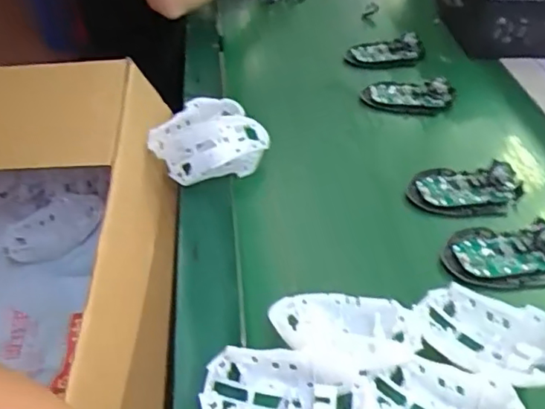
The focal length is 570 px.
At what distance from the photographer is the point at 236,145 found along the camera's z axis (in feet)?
2.009

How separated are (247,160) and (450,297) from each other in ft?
0.848

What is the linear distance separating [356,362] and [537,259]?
0.728 ft

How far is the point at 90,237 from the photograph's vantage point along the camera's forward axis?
0.642 m

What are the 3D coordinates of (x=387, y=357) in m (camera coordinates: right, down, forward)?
(0.080, 0.107, 0.404)

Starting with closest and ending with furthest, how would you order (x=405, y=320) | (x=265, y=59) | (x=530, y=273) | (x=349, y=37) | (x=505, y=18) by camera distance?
(x=405, y=320)
(x=530, y=273)
(x=505, y=18)
(x=349, y=37)
(x=265, y=59)

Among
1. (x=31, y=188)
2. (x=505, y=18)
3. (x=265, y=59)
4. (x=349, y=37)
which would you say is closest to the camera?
(x=31, y=188)

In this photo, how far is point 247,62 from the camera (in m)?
1.096

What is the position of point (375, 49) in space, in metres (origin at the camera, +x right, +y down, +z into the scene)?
(0.150, -0.226, 0.841)

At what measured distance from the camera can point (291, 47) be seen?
1073mm

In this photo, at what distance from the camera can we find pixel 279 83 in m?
1.134

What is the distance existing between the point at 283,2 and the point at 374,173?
20.41 inches

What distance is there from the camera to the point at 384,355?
1.328 feet

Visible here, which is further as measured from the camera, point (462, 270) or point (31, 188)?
point (31, 188)

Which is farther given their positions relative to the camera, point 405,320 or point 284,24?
point 284,24

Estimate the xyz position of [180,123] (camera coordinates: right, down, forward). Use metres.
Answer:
(-0.106, -0.093, 0.656)

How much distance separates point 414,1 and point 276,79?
0.289 meters

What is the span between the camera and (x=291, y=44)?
3.515 ft

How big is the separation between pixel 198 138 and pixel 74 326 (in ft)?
0.777

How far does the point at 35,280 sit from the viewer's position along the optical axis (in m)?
0.616

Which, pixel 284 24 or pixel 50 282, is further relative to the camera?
pixel 284 24

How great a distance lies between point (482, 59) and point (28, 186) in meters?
0.631

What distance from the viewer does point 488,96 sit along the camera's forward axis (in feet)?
2.463
